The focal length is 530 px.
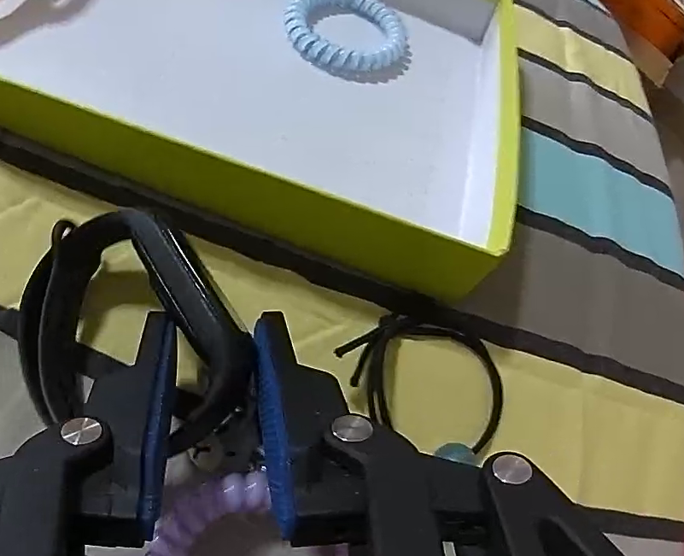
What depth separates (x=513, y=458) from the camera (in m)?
0.08

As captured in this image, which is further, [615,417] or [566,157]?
[566,157]

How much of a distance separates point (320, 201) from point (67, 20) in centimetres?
14.0

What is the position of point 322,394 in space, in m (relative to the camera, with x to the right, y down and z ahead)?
(-0.003, 0.021, 0.095)

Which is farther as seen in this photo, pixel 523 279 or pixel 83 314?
pixel 523 279

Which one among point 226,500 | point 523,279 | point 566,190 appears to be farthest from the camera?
point 566,190

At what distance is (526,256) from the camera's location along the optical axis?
0.18m

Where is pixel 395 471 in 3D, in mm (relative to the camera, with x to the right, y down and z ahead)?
(9, 29, 76)

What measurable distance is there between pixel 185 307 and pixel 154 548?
0.195 feet

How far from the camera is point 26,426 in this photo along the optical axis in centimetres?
11.5

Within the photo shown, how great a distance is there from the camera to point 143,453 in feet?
0.25

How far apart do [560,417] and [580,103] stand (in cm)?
15.5

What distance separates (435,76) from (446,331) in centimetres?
11.3

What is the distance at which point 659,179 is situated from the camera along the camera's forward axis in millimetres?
227

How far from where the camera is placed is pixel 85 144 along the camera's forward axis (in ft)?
0.45

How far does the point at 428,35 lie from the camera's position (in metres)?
0.22

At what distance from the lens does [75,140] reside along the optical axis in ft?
0.45

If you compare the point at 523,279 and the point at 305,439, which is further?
the point at 523,279

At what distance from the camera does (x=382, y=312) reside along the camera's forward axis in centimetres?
15.7

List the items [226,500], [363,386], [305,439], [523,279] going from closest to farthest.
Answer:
[305,439] < [226,500] < [363,386] < [523,279]

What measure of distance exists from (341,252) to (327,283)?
0.01 m

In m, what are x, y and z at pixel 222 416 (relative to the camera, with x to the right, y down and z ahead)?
(-0.025, 0.031, 0.113)

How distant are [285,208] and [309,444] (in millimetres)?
74
